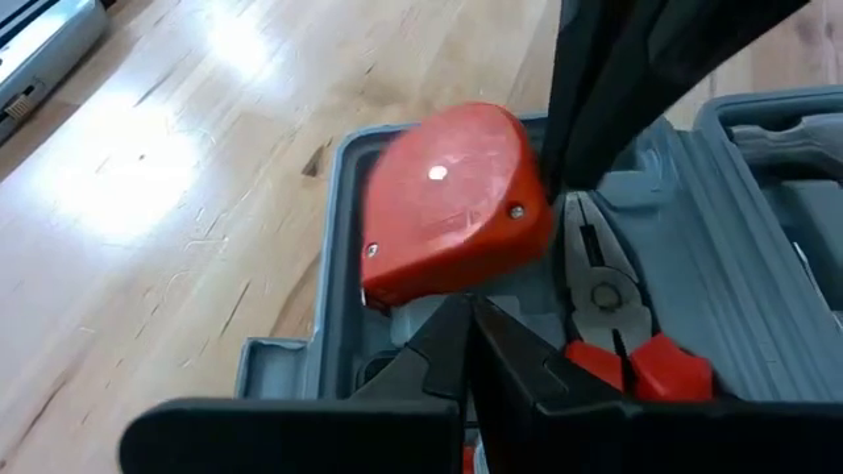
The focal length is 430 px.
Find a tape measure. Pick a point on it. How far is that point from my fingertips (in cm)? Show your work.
Where the fingertips would meet: pixel (464, 315), depth ~ 11.0 cm
Tape measure: pixel (448, 204), depth ~ 12.1 cm
Ahead = object depth - fingertip depth = 12.1 - 11.0 = 1.1 cm
Right of the fingertips ~ -0.3 cm
Down from the fingertips ~ -2.9 cm
Straight-line distance = sqrt(ahead**2 + right**2 + down**2) = sqrt(1.1**2 + (-0.3)**2 + (-2.9)**2) = 3.1 cm
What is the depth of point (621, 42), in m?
0.101
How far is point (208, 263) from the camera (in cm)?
16.9
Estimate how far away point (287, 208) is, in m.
0.179
